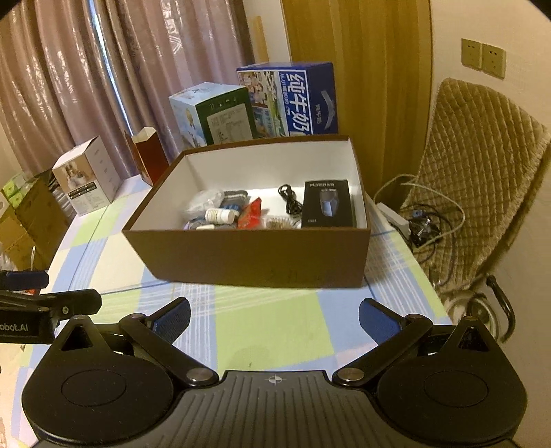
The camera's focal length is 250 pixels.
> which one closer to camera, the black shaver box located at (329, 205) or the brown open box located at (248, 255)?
brown open box
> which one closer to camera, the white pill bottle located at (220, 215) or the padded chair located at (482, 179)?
white pill bottle
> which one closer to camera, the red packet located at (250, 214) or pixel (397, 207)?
red packet located at (250, 214)
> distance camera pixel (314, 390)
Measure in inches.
2.0
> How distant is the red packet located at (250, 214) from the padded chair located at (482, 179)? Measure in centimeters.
63.0
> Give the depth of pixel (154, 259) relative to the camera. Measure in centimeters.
36.5
